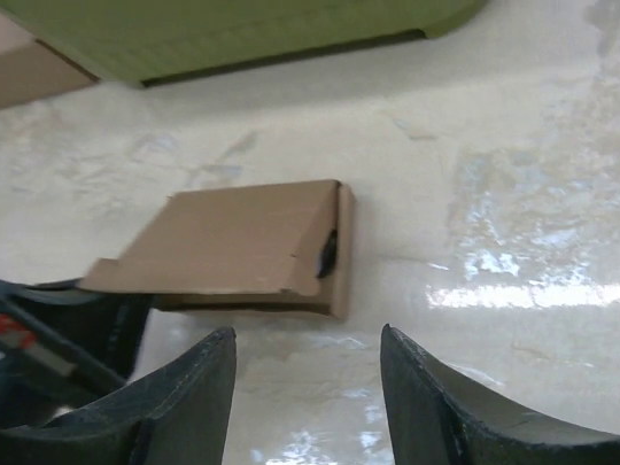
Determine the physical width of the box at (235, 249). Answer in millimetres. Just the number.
79
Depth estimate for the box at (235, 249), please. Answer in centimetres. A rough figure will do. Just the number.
24
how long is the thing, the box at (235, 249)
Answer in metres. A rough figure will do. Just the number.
0.13
